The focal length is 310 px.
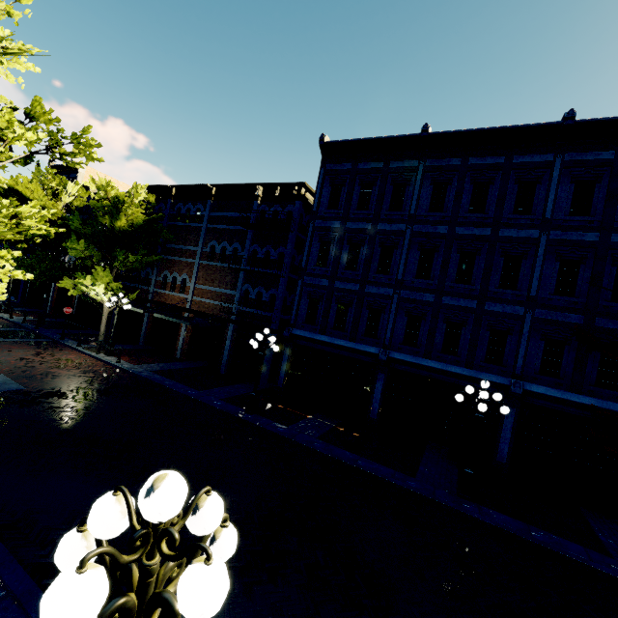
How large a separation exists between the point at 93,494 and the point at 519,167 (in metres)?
17.2

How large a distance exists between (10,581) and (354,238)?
47.9 ft

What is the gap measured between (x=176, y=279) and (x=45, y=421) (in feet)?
45.6

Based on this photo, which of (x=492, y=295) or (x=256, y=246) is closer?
(x=492, y=295)

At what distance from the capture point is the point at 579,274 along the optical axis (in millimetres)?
11242

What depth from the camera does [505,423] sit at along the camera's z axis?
11719 millimetres

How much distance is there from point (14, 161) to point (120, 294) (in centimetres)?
1164

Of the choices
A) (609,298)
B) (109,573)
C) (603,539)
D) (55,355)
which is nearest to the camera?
(109,573)

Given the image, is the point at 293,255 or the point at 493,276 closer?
the point at 493,276

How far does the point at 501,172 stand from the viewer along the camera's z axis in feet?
41.7

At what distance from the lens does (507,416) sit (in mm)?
11711

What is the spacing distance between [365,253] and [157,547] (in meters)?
14.1

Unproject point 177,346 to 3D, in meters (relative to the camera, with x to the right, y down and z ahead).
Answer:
(-9.06, 2.55, 21.23)

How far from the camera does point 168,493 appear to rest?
64.0 inches

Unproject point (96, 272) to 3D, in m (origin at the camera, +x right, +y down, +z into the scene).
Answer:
(-12.19, -2.07, 17.69)

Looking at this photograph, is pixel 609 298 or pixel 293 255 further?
pixel 293 255

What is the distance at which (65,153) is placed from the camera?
7.73 meters

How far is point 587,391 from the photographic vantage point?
10.9 m

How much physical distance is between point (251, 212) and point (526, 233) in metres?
13.3

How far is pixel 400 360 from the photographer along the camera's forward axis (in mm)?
13422

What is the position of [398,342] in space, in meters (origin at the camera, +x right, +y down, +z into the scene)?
(4.01, 1.50, 13.88)

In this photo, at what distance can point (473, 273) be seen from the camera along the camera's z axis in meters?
12.8

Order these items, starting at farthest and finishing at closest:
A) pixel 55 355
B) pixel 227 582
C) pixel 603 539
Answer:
pixel 55 355, pixel 603 539, pixel 227 582
